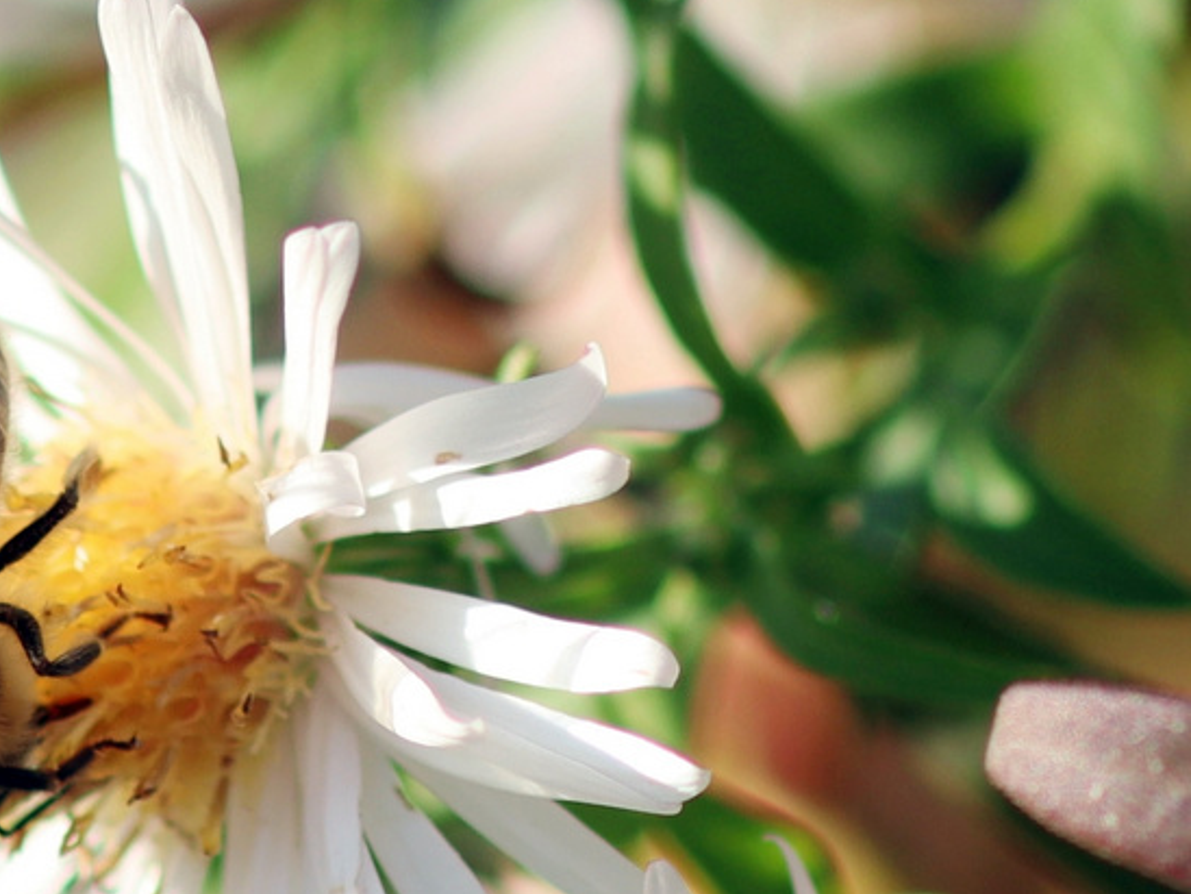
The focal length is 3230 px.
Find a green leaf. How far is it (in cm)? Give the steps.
Location: (670, 240)
Edge pixels: (642, 14), (770, 447)
Size in pixels = sqrt((770 - 642)**2 + (447 - 14)**2) = 452 px
Real size ~ 1.2 cm
Depth = focal length * real size / size in pixels = 3230 * 1.2 / 452 = 8.6 cm
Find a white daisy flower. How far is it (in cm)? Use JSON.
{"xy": [220, 699], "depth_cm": 8.4}
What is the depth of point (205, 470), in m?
0.09
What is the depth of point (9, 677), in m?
0.09
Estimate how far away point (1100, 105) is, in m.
0.10
